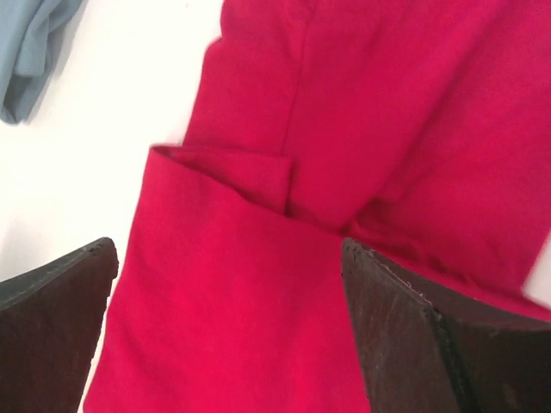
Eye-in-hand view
[INFO] the spot at pixel (126, 137) to the spot at pixel (174, 126) straight line (m): 0.039
[INFO] range to the spot at pixel (36, 117) (m): 0.279
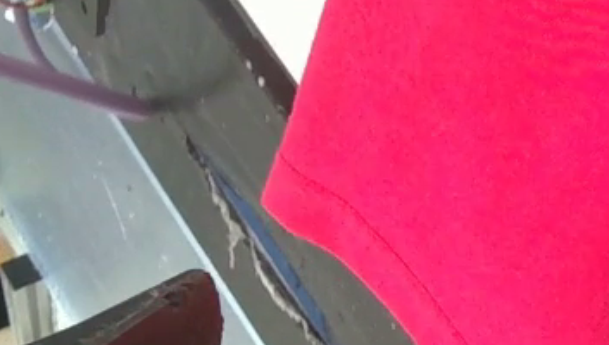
[INFO] the spot at pixel (156, 342) to the spot at pixel (473, 11) straight line (m): 0.079
[INFO] range to the spot at pixel (195, 195) (m): 0.333
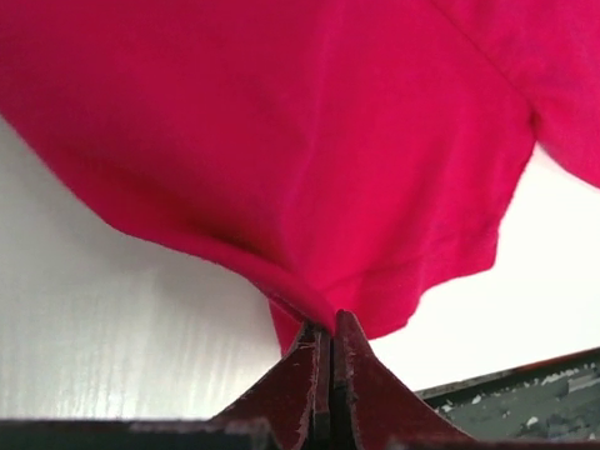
[INFO] the spot at pixel (111, 174) to the spot at pixel (76, 361) straight line (m): 0.057
[INFO] range to the spot at pixel (524, 400) (m): 0.322
